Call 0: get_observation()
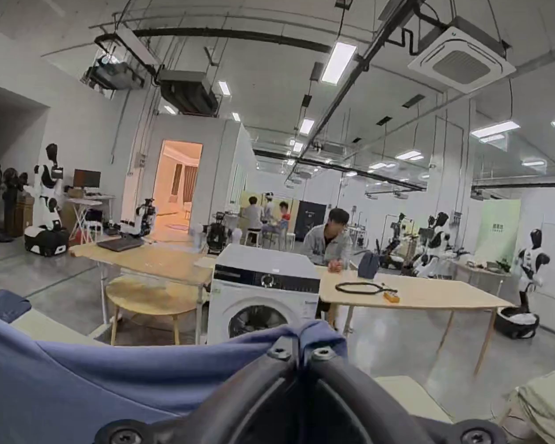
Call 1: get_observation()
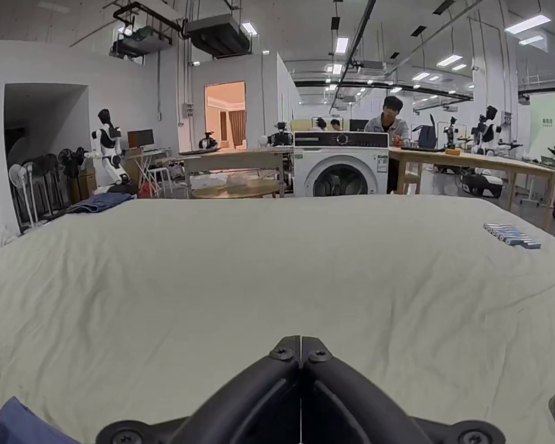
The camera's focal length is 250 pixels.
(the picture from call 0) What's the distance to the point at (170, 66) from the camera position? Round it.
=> About 5.1 m from the camera.
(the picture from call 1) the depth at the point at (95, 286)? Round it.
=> About 0.4 m from the camera.
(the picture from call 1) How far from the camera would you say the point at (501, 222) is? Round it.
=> Maybe 0.6 m.
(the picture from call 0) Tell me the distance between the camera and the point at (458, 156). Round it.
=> Around 5.3 m.
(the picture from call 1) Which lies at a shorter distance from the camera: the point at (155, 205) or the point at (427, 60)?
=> The point at (155, 205) is the nearer one.
